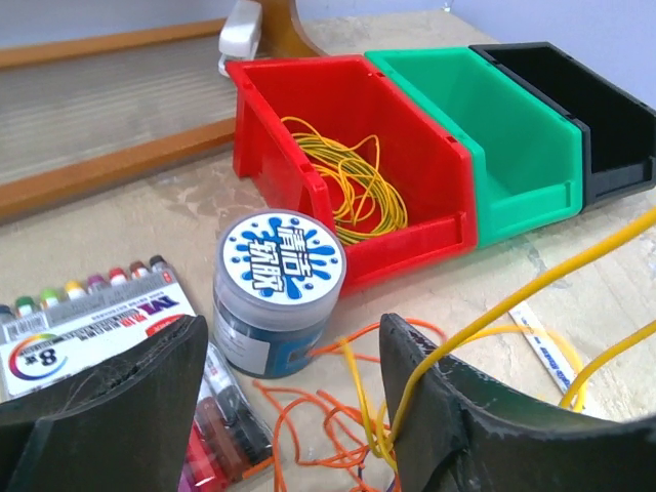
The red bin seen at (x=330, y=91) vs. the black bin seen at (x=616, y=122): which is farther from the gripper fingertips? -> black bin
in this photo, which way does the green bin seen at (x=520, y=138) have to slide to end up at the red bin seen at (x=330, y=91): right or left? -> left
Would the gripper fingertips overshoot the green bin seen at (x=520, y=138) given a forward move of 0.4 meters? -> Yes.
